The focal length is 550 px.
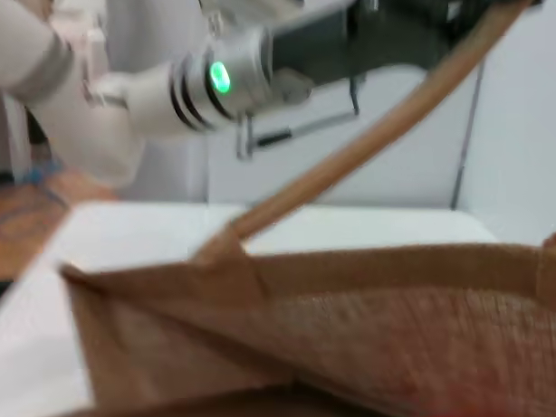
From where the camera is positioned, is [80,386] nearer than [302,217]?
Yes

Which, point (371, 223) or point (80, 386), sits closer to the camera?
point (80, 386)

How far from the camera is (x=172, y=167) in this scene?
0.882 metres

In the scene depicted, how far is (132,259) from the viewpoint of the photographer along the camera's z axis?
687 mm

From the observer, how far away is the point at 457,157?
34.59 inches

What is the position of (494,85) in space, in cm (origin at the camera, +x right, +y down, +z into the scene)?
(30.8, -17.5, 78.5)

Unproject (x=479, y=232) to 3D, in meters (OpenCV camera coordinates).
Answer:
(0.301, 0.035, 0.823)

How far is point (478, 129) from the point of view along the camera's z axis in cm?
83.7

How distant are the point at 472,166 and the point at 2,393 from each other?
0.705 meters

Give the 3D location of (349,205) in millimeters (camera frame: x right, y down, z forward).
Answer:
(119, -4, 902)

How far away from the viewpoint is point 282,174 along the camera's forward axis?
881mm

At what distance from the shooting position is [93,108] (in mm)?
420

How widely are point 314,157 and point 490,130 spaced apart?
0.262m

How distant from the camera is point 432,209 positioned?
0.905 metres

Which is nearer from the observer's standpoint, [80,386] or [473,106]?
[80,386]

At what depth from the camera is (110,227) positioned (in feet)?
2.553

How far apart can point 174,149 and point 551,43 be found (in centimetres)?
54.3

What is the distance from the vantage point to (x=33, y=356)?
49.5 cm

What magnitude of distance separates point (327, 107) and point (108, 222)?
366mm

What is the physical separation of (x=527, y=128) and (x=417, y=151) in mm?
186

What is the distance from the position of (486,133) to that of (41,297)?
2.097ft
